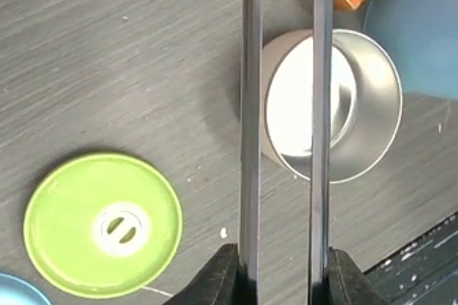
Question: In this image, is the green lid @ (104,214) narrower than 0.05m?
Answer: No

